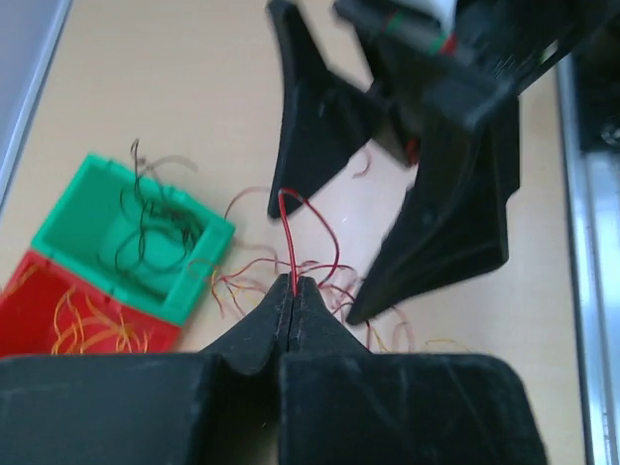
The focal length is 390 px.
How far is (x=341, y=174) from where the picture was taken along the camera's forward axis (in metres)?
0.45

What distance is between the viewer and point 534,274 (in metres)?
0.37

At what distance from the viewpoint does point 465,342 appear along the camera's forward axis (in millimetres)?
368

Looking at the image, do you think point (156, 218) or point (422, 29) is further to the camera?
point (156, 218)

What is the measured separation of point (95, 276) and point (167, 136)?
0.22 meters

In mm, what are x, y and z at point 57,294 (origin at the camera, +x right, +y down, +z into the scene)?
(-292, 72, 445)

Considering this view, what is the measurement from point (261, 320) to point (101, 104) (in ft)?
1.93

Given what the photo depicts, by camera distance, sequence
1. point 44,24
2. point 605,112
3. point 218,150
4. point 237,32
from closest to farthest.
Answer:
point 605,112 < point 218,150 < point 237,32 < point 44,24

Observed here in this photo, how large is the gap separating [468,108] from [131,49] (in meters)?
0.62

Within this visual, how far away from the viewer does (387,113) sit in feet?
0.63

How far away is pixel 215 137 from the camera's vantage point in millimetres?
502

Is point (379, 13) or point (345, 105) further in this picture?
point (345, 105)

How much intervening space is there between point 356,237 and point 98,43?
51.7 cm

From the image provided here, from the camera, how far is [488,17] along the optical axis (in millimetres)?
150

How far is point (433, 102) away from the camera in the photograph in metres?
0.12

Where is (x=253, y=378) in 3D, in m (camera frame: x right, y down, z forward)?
(-0.007, 0.017, 0.045)

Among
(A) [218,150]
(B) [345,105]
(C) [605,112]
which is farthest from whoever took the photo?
(A) [218,150]

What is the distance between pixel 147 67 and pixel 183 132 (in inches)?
5.36

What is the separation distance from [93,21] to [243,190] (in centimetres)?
42.1

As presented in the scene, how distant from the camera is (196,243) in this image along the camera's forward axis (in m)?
0.45

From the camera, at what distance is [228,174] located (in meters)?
0.48

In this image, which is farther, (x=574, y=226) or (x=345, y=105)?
(x=574, y=226)

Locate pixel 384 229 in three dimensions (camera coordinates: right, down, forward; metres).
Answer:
(0.080, -0.003, 0.418)
